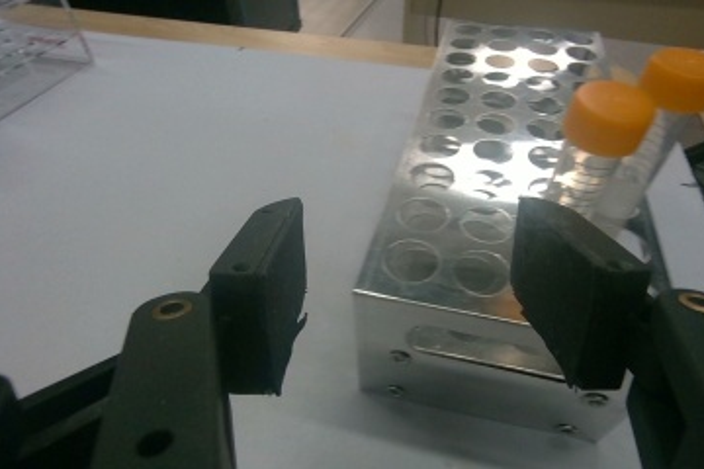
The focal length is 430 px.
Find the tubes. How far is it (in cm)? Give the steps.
Pixel: (601, 147)
Edges: (564, 129), (621, 158)
Apparent span = √((621 − 564)² + (158 − 129)²) = 64 px
True span ≈ 1.7 cm
Distance = focal length × true span ÷ apparent span = 430 × 1.7 ÷ 64 = 11.4 cm
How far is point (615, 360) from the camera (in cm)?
7.7
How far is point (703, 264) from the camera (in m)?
0.241
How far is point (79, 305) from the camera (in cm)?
21.9
